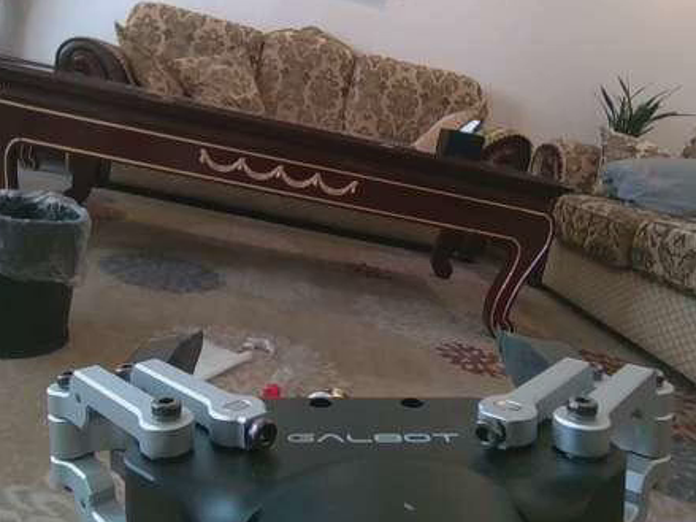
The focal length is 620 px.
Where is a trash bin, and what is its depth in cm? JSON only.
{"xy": [19, 243], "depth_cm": 109.2}
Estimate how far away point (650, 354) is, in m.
2.027
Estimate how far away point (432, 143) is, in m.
3.126
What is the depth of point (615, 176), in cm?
235.3
